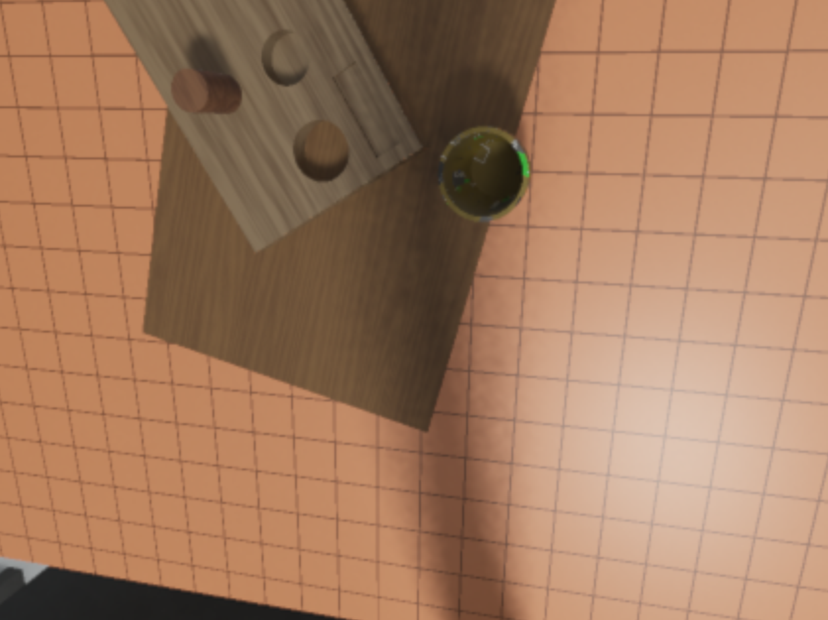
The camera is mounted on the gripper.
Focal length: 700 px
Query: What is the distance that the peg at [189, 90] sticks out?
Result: 4 cm
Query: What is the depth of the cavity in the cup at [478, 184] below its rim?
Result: 6 cm
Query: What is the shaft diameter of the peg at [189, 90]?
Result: 2 cm
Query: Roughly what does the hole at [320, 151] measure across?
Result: 4 cm
